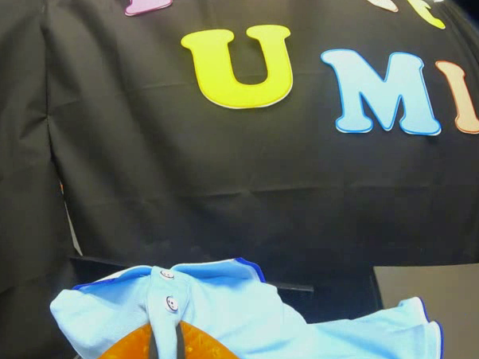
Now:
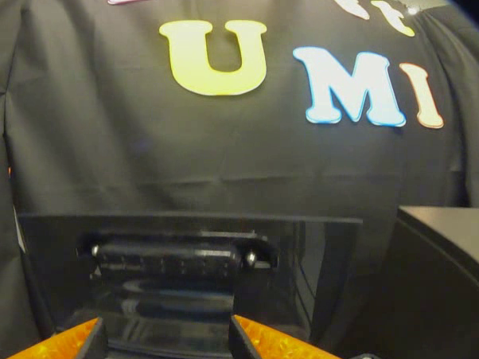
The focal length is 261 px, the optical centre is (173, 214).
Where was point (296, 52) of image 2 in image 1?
[324, 56]
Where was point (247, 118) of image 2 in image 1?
[276, 130]
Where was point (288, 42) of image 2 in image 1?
[314, 45]
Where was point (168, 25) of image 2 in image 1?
[188, 36]
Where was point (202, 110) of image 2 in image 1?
[233, 124]
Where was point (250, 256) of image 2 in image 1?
moved
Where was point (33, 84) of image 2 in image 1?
[70, 107]
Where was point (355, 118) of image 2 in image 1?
[387, 127]
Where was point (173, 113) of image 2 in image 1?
[205, 129]
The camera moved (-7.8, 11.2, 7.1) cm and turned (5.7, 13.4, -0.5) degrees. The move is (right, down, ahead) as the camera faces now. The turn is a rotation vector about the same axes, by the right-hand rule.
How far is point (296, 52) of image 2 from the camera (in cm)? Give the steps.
In image 1: (324, 56)
Lens distortion: too large to triangulate
Estimated depth ≈ 58.8 cm
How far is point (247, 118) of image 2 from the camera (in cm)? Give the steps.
In image 1: (276, 130)
Lens distortion: too large to triangulate
Estimated depth ≈ 68.1 cm
